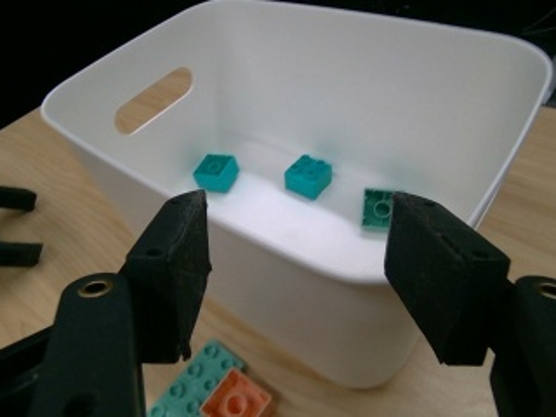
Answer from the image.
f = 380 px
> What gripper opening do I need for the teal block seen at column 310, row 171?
0.037 metres
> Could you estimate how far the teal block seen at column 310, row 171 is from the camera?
0.331 metres
